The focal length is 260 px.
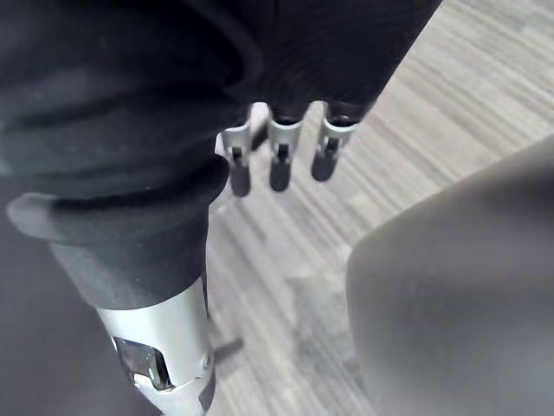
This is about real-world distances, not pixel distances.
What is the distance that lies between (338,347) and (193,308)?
0.573m

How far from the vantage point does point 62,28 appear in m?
0.036

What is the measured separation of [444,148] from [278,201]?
390 mm

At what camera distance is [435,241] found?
142 millimetres

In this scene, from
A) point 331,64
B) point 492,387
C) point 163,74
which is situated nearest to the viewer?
point 163,74

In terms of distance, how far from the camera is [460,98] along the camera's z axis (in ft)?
1.874

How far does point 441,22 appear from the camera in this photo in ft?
2.033

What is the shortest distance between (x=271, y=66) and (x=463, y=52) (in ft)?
2.487

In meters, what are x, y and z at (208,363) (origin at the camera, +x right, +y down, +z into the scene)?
(-0.025, 0.058, 0.106)

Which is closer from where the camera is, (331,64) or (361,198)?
(331,64)

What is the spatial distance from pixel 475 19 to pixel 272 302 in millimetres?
808

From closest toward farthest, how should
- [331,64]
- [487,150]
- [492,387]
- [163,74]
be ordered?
[163,74] < [331,64] < [492,387] < [487,150]

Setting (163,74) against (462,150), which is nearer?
(163,74)

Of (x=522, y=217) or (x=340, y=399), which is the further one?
(x=340, y=399)

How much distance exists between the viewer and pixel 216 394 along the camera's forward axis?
26.22 inches

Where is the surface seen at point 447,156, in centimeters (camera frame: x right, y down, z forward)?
(37.7, -13.0, 56.0)

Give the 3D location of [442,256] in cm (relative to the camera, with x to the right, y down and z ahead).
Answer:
(11.5, 2.6, 17.5)

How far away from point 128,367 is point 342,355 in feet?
1.867

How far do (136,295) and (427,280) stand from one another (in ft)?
0.602

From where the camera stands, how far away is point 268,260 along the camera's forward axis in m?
0.675

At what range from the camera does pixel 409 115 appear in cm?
60.7

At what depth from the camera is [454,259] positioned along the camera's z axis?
172 millimetres

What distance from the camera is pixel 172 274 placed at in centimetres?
7.6
